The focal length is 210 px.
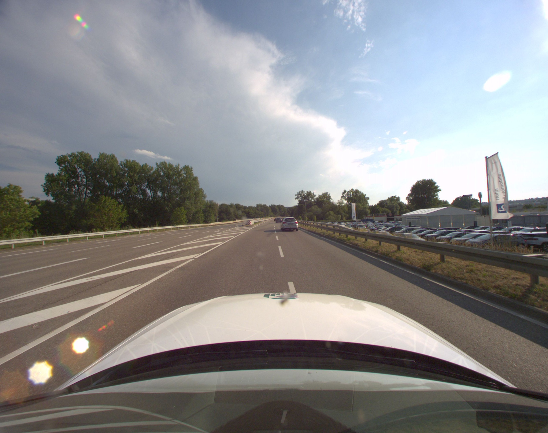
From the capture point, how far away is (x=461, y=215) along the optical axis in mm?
45876

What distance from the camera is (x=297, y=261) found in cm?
706

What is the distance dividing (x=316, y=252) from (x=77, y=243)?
2348cm

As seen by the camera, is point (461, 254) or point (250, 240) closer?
point (461, 254)

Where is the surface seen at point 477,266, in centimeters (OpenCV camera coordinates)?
(497, 125, 511)

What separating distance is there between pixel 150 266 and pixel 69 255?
819 cm

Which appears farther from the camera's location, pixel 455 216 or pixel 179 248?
pixel 455 216

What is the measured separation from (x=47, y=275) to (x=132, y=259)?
222cm

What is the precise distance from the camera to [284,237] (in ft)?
49.9

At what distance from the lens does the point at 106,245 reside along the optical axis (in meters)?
15.7

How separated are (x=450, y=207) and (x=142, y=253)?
58.2m

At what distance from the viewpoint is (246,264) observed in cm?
681

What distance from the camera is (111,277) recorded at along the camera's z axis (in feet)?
17.8

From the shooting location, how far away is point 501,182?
12.5 m

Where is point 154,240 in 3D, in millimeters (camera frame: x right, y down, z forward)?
(-10067, 2070, 16789)

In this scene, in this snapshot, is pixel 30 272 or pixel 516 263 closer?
pixel 516 263

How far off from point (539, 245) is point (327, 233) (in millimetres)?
19565

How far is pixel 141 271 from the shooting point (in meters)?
5.95

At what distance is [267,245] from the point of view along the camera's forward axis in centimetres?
1119

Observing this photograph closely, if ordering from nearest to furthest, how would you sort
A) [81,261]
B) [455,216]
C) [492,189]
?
1. [81,261]
2. [492,189]
3. [455,216]

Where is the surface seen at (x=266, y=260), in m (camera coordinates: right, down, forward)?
(-0.41, 1.57, 7.20)

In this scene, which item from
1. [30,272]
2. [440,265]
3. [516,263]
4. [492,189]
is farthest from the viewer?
[492,189]

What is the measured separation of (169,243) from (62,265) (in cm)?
645
